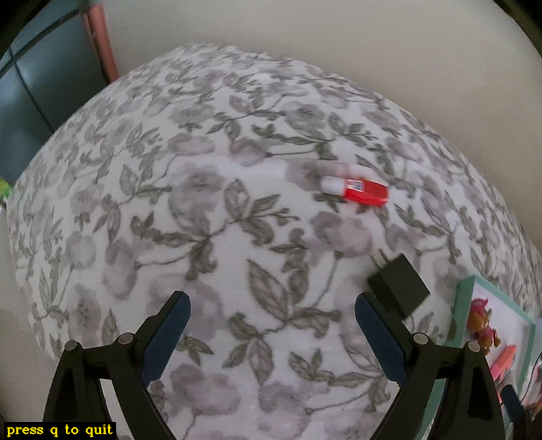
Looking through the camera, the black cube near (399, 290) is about 15.4cm away.
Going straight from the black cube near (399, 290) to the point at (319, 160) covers 15.7cm.
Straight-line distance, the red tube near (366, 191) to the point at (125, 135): 34.3cm.
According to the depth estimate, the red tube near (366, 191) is 20.8cm from the camera.
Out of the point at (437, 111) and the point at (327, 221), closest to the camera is the point at (327, 221).
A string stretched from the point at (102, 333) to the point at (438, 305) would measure 35.5cm.
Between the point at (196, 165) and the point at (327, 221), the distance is 15.4cm.
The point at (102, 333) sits 14.4cm from the camera.
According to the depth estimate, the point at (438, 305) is 17.1cm from the camera.
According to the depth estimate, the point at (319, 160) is 23.1cm from the camera.
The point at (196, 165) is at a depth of 23.0cm.
